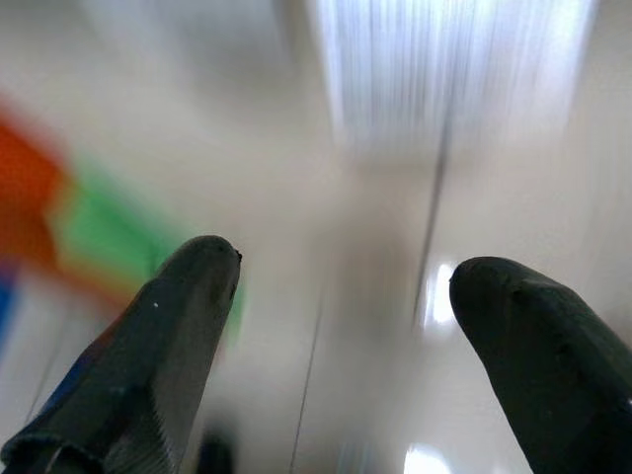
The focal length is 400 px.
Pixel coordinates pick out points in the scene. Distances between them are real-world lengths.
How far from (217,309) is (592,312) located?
7.1 cm

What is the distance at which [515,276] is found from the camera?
0.253 ft

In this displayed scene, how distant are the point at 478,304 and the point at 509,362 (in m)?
0.01

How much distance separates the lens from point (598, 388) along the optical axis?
5.6cm

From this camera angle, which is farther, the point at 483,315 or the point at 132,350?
the point at 483,315

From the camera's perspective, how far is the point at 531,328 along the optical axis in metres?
0.07

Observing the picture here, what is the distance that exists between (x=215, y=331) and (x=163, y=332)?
24 mm

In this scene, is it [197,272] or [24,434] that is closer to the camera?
[24,434]

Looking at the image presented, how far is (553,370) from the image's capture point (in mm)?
64

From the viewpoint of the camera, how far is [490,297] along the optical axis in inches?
3.29

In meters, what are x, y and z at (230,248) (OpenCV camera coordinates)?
(-0.020, 0.004, 0.098)

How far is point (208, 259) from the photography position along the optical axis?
8.7 centimetres

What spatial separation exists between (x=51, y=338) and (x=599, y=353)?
3.296ft

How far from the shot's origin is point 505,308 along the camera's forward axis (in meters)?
0.08

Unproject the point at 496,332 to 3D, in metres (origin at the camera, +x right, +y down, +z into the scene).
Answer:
(0.038, 0.020, 0.081)

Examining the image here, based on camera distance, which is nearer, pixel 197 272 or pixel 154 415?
pixel 154 415

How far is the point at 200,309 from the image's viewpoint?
7.4cm

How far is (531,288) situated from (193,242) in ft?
0.23

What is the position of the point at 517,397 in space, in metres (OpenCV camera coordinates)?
(0.038, 0.031, 0.074)

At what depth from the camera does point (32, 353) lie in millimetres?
853
